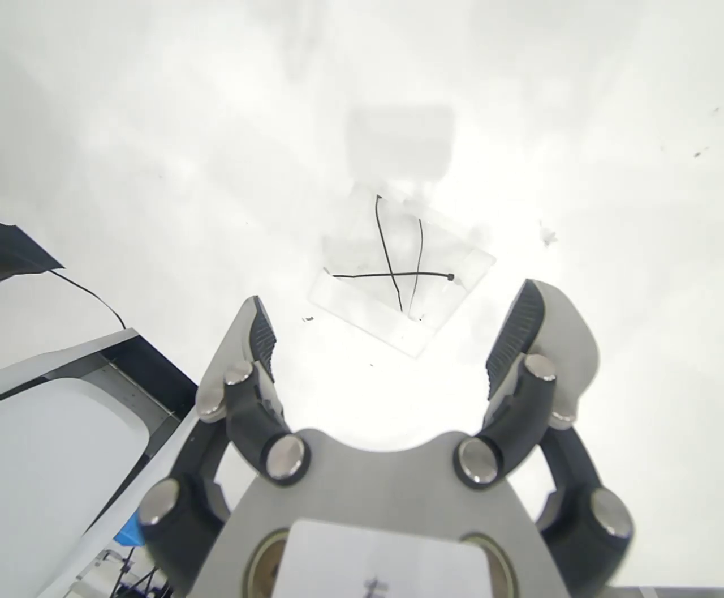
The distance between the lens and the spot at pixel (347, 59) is 0.149 m.
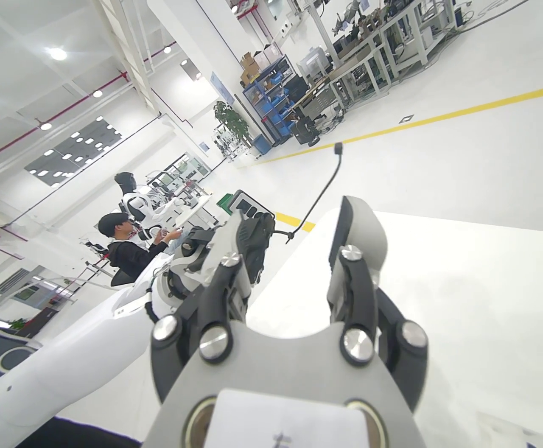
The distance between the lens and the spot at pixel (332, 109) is 4.053 m.
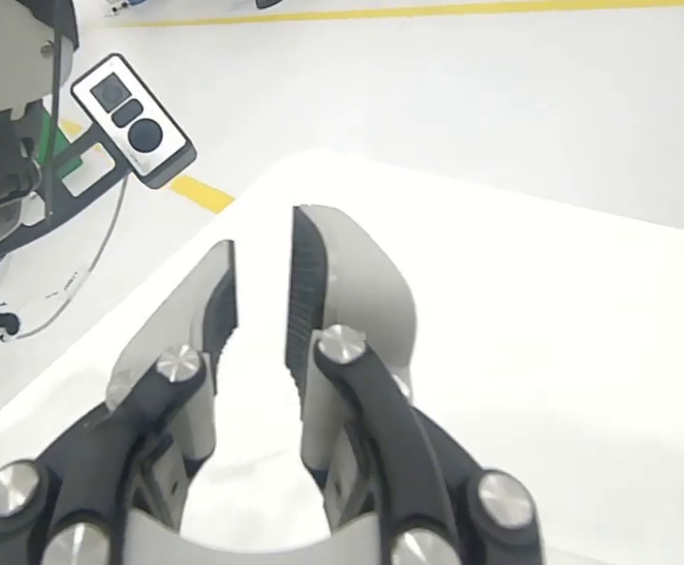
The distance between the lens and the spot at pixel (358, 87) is 2.004 m.
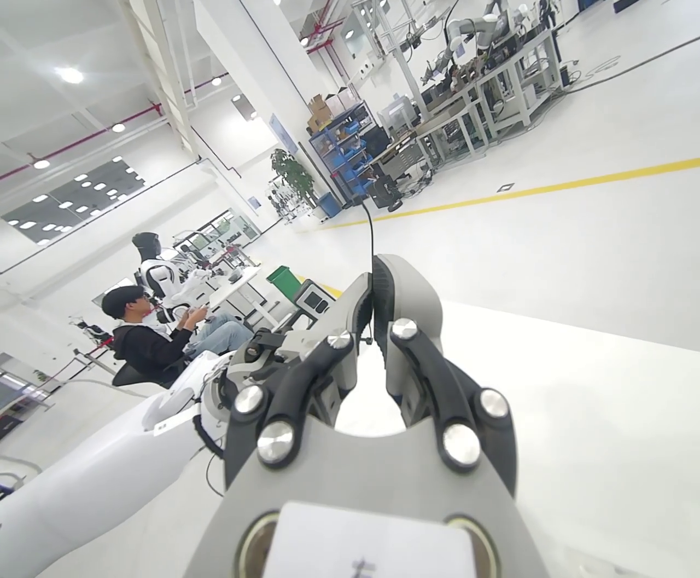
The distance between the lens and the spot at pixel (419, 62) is 3.779 m.
